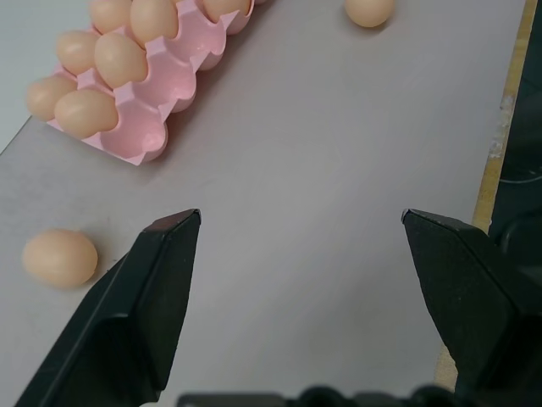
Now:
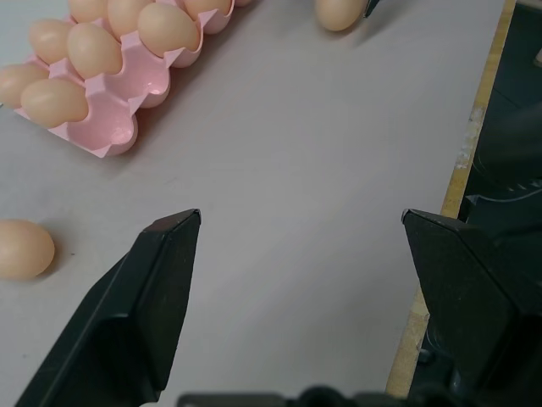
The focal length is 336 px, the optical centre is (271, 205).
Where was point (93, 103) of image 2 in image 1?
[123, 111]
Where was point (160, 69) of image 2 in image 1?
[187, 74]
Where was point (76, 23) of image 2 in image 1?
[101, 34]
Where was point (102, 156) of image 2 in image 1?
[137, 164]
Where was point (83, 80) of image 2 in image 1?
[111, 90]
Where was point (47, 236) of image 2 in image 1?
[90, 244]
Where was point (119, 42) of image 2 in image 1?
[144, 50]
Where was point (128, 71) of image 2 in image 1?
[154, 78]
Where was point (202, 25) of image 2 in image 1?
[225, 27]
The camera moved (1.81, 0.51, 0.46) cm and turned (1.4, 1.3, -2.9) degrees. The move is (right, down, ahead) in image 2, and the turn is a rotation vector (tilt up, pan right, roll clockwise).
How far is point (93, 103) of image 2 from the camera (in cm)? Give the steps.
Match in image 1: (123, 111)
Lens distortion: small
Corrected for the turn = (123, 111) rotated by (-1.4, -1.3, 2.9) degrees = (120, 111)
Shift in x = 120 - 93 = 27 px
Pixels from centre = 120 - 271 = -151 px
Depth = (focal length * move right - pixels from centre * move ahead) / shift = (336 * 1.81 - (-151) * 0.46) / 27 = (608.16 - (-69.46)) / 27 = 677.62 / 27 = 25.1 cm
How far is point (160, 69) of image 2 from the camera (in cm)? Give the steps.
Match in image 1: (187, 74)
Lens distortion: small
Corrected for the turn = (187, 74) rotated by (-1.4, -1.3, 2.9) degrees = (186, 78)
Shift in x = 186 - 160 = 26 px
Pixels from centre = 186 - 271 = -85 px
Depth = (focal length * move right - pixels from centre * move ahead) / shift = (336 * 1.81 - (-85) * 0.46) / 26 = (608.16 - (-39.1)) / 26 = 647.26 / 26 = 24.9 cm
